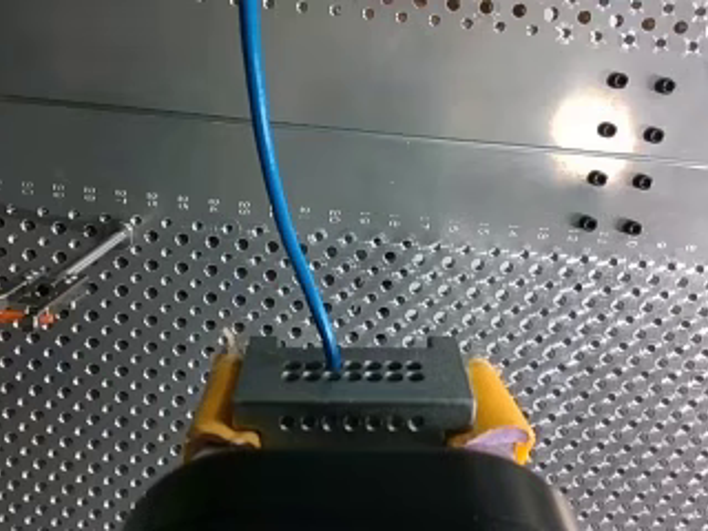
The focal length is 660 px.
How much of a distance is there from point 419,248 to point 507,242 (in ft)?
0.195

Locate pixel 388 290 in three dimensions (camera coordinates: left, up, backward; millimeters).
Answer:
(-24, -18, -457)

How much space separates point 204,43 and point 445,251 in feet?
0.663

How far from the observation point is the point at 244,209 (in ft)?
1.440

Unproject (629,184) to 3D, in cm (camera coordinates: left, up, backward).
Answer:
(-17.9, 5.2, -44.0)

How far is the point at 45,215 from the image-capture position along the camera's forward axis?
1.432 ft

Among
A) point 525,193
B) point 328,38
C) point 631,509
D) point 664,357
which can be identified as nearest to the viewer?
point 328,38

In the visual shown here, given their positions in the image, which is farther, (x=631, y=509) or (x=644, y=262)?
(x=631, y=509)

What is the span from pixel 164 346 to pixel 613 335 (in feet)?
1.036

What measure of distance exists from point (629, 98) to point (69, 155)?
35.5cm

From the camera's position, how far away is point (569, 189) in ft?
1.443

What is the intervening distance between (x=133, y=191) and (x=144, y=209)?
1.3 centimetres

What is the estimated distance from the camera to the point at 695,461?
0.500m

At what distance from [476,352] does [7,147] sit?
0.339m

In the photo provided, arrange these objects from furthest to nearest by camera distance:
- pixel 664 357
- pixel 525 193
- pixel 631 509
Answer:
pixel 631 509
pixel 664 357
pixel 525 193

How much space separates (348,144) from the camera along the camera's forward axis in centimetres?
42.8

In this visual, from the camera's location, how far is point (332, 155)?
430 mm

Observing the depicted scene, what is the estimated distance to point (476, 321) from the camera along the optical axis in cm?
46.5

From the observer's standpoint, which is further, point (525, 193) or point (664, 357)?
point (664, 357)

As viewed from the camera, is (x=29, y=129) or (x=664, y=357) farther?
(x=664, y=357)

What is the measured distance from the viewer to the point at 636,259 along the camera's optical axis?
17.90 inches

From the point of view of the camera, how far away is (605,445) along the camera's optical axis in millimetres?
495

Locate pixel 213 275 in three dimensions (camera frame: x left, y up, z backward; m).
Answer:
(0.096, -0.007, -0.452)
